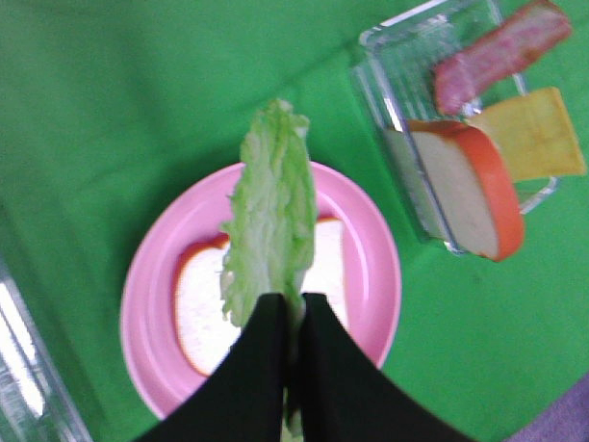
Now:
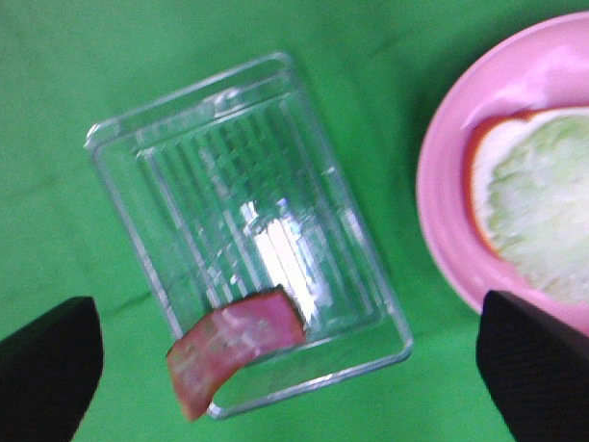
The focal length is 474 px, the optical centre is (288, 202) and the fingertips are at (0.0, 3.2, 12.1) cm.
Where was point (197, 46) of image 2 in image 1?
out of view
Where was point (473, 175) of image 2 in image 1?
[178, 302]
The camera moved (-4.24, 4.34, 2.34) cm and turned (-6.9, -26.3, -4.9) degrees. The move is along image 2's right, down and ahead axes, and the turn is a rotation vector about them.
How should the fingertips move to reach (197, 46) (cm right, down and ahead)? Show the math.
Same point in image 1: out of view, so can't triangulate
Depth ≈ 31.9 cm
Right of the camera = (x - centre x) * depth / focal length = (197 - 288) * 31.9 / 474 = -6.1 cm
Down from the camera = (y - centre y) * depth / focal length = (46 - 202) * 31.9 / 474 = -10.5 cm
Offset = (right, down, depth) - fingertips = (-6.1, -10.5, 31.9) - (0.0, 3.2, 12.1) = (-6.1, -13.7, 19.8) cm
Is that point where the fingertips would close? no
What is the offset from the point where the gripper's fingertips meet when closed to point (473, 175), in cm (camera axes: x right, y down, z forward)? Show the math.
Same point in image 1: (178, 302)
Lens distortion: small
Without the rotation = (178, 302) rotated by (6.9, 26.3, 4.9) degrees = (394, 242)
Shift in x = 394 - 473 = -79 px
Pixels from centre = 394 - 288 = 106 px
Depth = (focal length * move right - pixels from centre * move ahead) / shift = (474 * (-4.24) - 106 * 2.34) / (-79) = (-2009.76 - 248.04) / (-79) = -2257.8 / (-79) = 28.6 cm
Right of the camera = (x - centre x) * depth / focal length = (473 - 288) * 28.6 / 474 = 11.2 cm
Down from the camera = (y - centre y) * depth / focal length = (175 - 202) * 28.6 / 474 = -1.6 cm
Offset = (right, down, depth) - fingertips = (11.2, -1.6, 28.6) - (0.0, 3.2, 12.1) = (11.2, -4.8, 16.5) cm
Is that point where the fingertips would close? no
